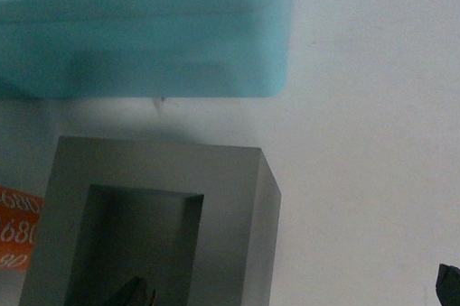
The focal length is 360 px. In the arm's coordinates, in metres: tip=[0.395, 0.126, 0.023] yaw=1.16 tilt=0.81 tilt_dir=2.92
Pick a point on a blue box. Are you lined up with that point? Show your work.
Blue box: at (15, 21)
Where the gripper would land if lowered vertically: (297, 289)
Gap right in the image ≈ -0.113 m
Gap up in the image ≈ 0.109 m
Image right, in the arm's axes = (cos(yaw), sin(yaw)) = (cos(1.16), sin(1.16)) = (0.399, 0.917)
Image up, in the arm's axes = (-sin(yaw), cos(yaw)) = (-0.917, 0.399)
Move = gap right · image right + gap up · image up = -0.113 · (0.399, 0.917) + 0.109 · (-0.917, 0.399) = (-0.145, -0.060) m
Target = tip + move = (0.395, 0.126) + (-0.145, -0.060) = (0.250, 0.066) m
Distance to move = √((-0.145)² + (-0.060)²) = 0.157 m
Lined up (within 0.02 m)? 0.157 ≥ 0.02, so no
